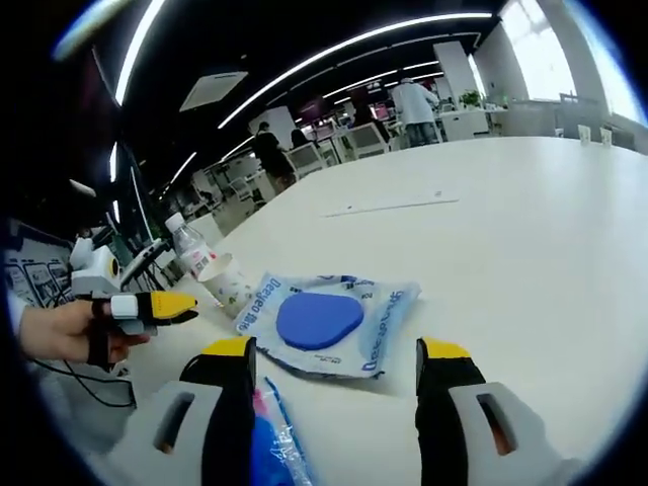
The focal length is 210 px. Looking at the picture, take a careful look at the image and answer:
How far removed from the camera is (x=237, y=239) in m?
0.633

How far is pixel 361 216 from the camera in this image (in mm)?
419

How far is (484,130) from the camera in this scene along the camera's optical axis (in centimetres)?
273.8

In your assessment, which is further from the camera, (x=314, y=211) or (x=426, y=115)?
(x=426, y=115)

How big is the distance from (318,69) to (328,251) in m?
5.403

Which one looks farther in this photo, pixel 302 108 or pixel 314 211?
pixel 302 108

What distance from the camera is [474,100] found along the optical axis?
6.810ft

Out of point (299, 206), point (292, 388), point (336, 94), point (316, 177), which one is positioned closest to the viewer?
point (292, 388)

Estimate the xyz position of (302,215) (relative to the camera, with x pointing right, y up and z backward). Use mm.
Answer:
(-86, 85, -571)

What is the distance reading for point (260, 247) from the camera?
19.17 inches

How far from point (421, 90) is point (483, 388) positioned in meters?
2.706

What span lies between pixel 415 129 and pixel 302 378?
2.771 metres

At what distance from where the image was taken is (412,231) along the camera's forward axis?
1.014ft

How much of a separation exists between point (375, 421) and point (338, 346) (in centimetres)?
8.2

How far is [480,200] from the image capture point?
0.300 m

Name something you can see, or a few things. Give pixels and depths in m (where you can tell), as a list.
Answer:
- thin strip (385, 207): 0.412 m
- blue wrapper (271, 447)
- packet (328, 321): 0.211 m

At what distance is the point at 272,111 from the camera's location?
4.653 meters

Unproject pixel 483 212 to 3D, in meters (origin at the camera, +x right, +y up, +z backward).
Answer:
(0.234, 0.054, -0.272)
